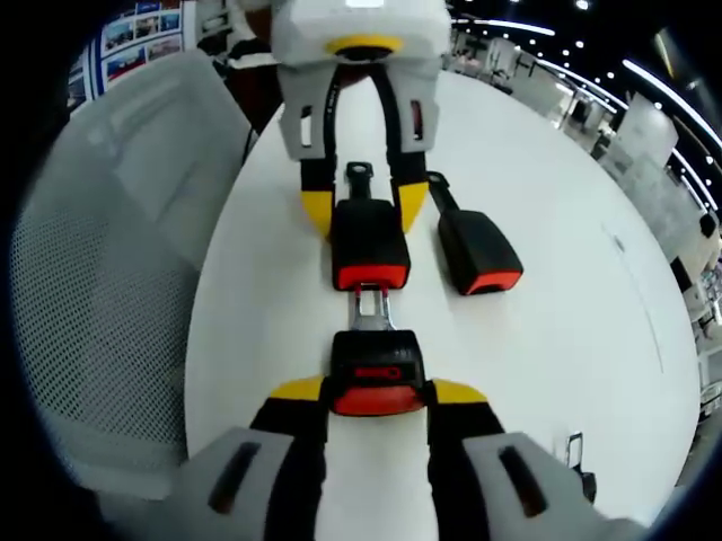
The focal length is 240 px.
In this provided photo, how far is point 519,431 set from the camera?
115 mm

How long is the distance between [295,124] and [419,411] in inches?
7.27

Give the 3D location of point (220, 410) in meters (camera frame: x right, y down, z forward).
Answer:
(-0.092, 0.084, 0.110)

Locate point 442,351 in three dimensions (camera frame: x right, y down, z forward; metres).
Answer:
(0.049, 0.049, 0.146)

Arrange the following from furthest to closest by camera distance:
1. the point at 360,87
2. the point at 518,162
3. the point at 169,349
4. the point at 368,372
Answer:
1. the point at 360,87
2. the point at 518,162
3. the point at 169,349
4. the point at 368,372

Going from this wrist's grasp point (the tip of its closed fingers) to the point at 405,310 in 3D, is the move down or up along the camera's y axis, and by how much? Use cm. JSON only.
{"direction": "up", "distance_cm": 3.9}

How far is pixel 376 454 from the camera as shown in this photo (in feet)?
0.356

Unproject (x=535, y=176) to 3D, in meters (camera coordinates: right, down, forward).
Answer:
(0.289, -0.173, 0.312)

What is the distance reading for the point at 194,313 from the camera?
0.467ft

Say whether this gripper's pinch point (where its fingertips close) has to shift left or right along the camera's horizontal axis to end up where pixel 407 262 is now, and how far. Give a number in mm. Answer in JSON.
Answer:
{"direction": "right", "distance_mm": 21}

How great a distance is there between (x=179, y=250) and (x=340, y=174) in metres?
0.181

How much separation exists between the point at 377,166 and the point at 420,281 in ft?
0.513

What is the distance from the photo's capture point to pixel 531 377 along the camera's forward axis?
13.7cm

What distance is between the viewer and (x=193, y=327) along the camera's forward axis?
0.450 feet

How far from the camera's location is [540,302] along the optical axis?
0.566ft

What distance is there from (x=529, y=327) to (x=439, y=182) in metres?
0.172

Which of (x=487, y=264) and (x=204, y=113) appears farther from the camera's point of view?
(x=204, y=113)

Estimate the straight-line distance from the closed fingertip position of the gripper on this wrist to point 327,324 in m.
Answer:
0.050

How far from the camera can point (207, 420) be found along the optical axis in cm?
10.5

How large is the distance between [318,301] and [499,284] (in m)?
0.131

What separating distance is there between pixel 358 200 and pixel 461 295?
0.356 ft

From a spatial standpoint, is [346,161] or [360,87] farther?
[360,87]

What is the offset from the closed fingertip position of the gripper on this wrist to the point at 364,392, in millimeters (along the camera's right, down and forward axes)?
(-6, -6, -20)

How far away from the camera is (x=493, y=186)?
0.861ft

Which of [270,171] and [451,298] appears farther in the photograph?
[270,171]

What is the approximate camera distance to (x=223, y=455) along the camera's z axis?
0.043 m

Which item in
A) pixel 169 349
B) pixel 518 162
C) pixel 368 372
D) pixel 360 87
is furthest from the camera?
pixel 360 87
